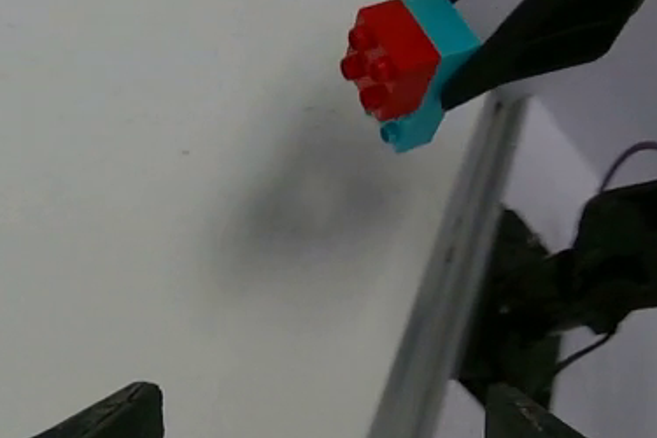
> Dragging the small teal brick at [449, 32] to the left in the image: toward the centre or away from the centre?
toward the centre
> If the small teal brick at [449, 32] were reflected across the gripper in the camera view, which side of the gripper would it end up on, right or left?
left
